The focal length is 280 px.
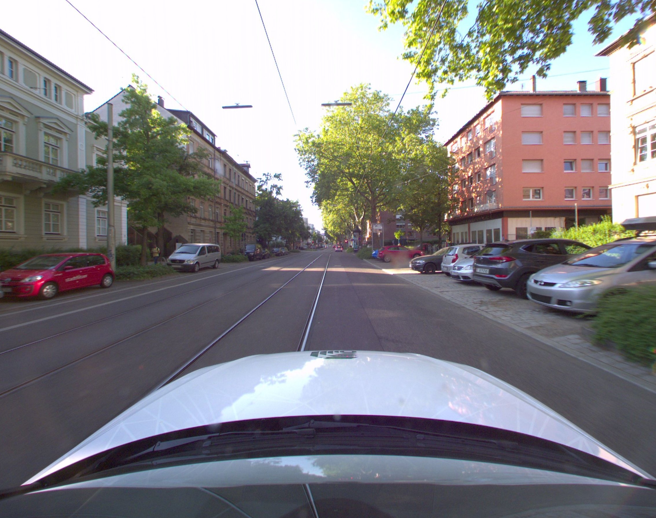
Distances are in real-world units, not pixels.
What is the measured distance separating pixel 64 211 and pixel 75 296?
33.3 feet

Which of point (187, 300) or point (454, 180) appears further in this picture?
point (454, 180)

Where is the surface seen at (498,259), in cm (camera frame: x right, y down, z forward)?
(483, 0, 798)

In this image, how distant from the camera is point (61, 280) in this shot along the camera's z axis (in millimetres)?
9896

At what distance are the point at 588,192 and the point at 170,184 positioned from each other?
37.9 metres

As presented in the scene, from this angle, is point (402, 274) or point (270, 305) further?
point (402, 274)

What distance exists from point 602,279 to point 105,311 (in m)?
10.8

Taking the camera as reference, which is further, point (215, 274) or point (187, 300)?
point (215, 274)

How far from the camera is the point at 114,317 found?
247 inches

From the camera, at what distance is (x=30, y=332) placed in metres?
5.35

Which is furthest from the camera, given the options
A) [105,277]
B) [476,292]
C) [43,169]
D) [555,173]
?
[555,173]

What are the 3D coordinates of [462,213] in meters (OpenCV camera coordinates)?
(17.88, -5.99, 36.90)

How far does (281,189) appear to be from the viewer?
4732cm

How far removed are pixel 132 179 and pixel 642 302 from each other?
1819cm

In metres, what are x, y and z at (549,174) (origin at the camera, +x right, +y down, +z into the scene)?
(22.37, -8.43, 27.83)

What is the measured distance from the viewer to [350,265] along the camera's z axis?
2154 cm

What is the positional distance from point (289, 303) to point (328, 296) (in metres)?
1.49

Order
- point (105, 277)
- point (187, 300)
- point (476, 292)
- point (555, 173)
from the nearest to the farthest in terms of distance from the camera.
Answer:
point (187, 300) → point (476, 292) → point (105, 277) → point (555, 173)

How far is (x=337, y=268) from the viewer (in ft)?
62.4

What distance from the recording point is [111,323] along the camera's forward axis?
592cm

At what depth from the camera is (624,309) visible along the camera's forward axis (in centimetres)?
395

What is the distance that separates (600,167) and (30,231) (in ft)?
156

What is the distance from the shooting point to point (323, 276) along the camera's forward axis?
14.2 metres
